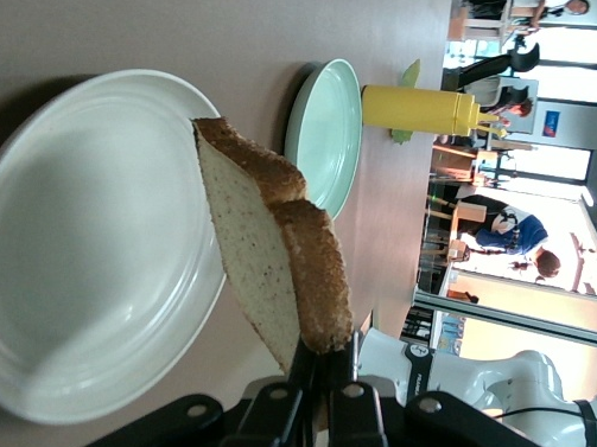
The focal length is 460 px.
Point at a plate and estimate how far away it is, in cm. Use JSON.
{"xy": [81, 249], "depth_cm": 24.4}
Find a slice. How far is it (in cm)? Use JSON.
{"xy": [272, 249], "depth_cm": 15.7}
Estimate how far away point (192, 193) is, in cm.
32.9
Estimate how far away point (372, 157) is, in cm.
82.6
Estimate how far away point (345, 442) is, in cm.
9.1
